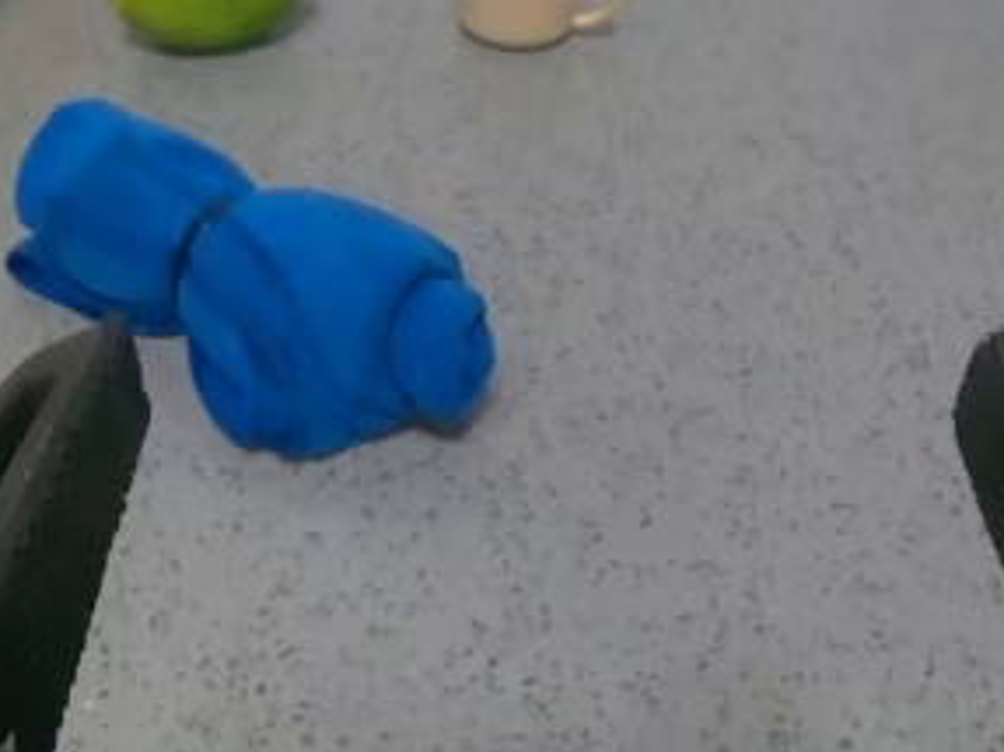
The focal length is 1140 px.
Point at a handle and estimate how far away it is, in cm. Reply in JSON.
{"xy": [592, 19], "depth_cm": 52.7}
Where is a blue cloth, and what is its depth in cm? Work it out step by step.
Location: (320, 302)
Edges: (203, 398), (286, 190)
Size in the image = sqrt((286 - 203)**2 + (398 - 190)**2) = 224 px
Physical size ~ 6.7 cm
Depth = focal length * physical size / size in the image = 1140 * 6.7 / 224 = 34.1 cm
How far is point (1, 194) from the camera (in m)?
0.430
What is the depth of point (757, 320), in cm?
39.2
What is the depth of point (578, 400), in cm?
36.2
